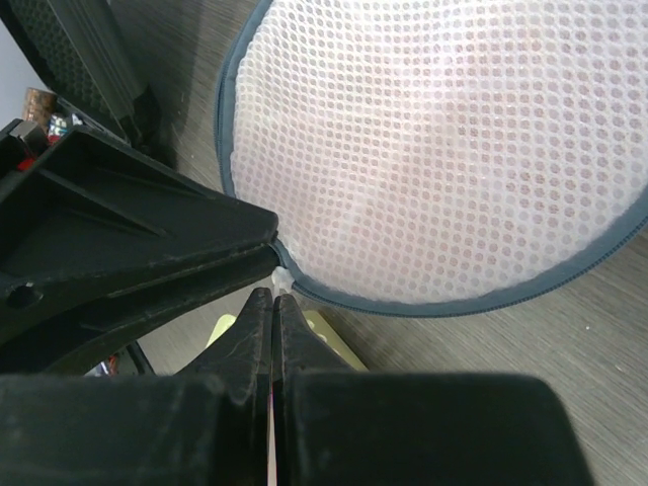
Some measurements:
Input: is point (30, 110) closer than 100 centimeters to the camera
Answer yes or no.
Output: Yes
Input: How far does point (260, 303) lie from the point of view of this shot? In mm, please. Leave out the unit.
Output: 127
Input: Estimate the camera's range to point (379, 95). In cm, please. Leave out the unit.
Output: 16.4
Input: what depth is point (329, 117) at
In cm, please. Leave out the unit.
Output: 17.4
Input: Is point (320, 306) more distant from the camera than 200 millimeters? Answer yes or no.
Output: Yes
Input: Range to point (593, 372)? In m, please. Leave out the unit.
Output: 0.228
